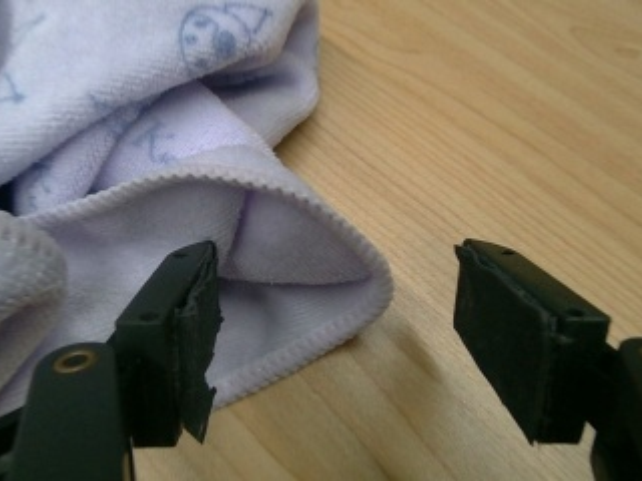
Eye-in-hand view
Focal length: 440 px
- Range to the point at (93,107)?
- roughly 0.113 meters
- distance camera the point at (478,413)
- roughly 0.115 meters
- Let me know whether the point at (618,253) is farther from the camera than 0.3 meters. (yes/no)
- no
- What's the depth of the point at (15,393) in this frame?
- roughly 0.091 meters
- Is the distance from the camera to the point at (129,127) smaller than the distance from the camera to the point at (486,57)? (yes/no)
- yes
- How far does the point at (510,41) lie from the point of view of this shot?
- roughly 0.183 meters
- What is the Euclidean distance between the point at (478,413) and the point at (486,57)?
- roughly 0.137 meters
